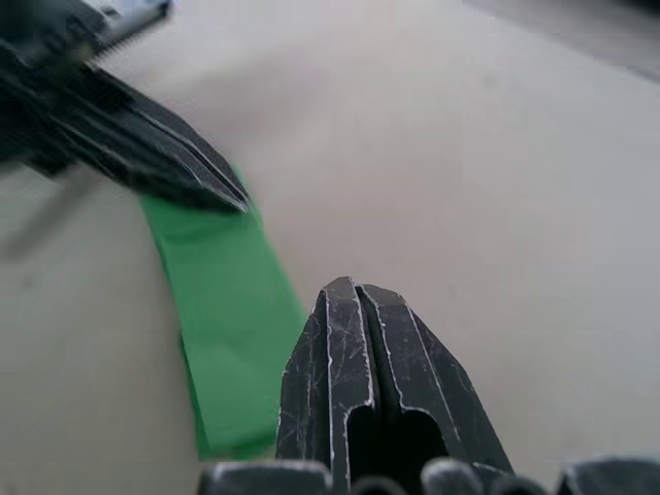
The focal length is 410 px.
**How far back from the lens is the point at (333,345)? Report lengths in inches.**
~2.7 inches.

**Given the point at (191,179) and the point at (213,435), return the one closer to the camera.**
The point at (213,435).

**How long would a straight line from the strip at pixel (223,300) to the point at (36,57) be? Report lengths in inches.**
~3.7 inches.

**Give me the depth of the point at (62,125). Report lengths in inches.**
~5.2 inches.

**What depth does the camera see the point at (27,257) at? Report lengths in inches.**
~6.2 inches.

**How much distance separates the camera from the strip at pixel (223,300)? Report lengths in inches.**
~5.2 inches.

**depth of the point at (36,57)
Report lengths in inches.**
~4.8 inches.

